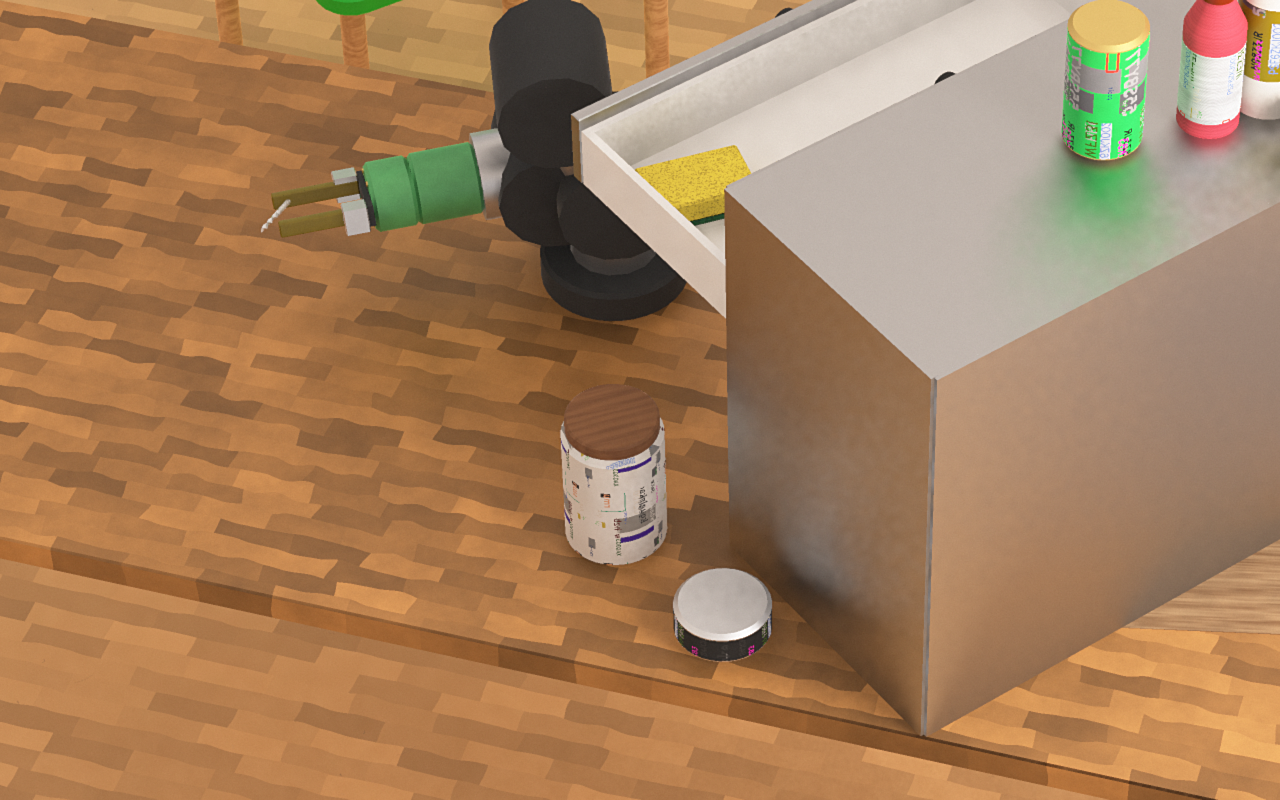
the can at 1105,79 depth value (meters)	3.59
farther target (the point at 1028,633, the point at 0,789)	point at 0,789
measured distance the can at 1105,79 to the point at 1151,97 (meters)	0.13
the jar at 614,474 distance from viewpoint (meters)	3.84
